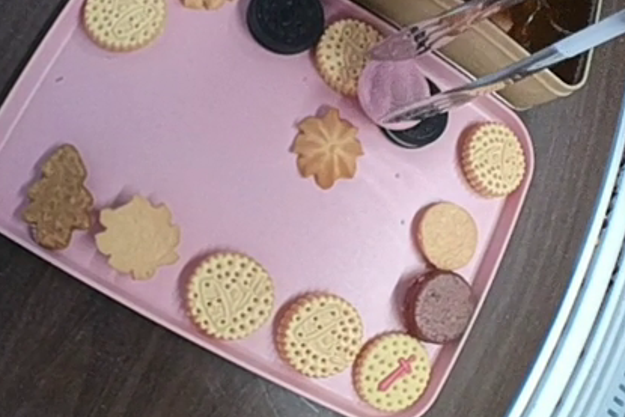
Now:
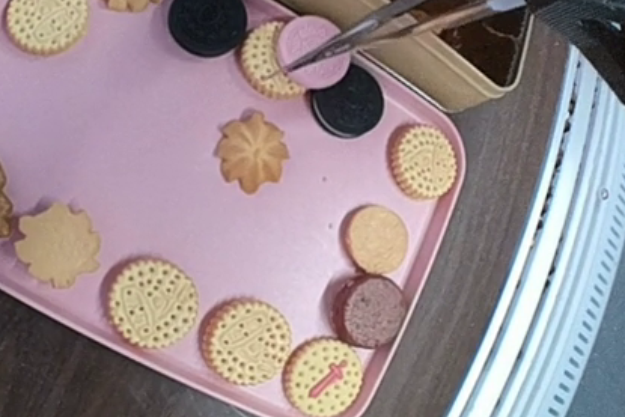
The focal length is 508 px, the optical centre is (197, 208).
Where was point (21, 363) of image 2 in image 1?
[98, 352]
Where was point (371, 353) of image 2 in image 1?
[439, 348]
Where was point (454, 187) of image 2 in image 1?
[522, 184]
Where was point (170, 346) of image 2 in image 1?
[246, 338]
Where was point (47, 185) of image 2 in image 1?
[127, 179]
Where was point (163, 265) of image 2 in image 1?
[241, 258]
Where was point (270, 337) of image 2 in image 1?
[342, 331]
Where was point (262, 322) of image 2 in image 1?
[336, 316]
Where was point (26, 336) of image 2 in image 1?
[103, 326]
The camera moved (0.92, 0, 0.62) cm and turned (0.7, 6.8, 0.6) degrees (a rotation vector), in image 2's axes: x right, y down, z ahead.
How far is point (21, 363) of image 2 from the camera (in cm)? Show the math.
Same point in image 1: (98, 352)
Lens distortion: too large to triangulate
Estimated depth ≈ 26.0 cm
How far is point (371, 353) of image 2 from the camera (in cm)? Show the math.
Same point in image 1: (439, 348)
Lens distortion: too large to triangulate
Estimated depth ≈ 29.1 cm
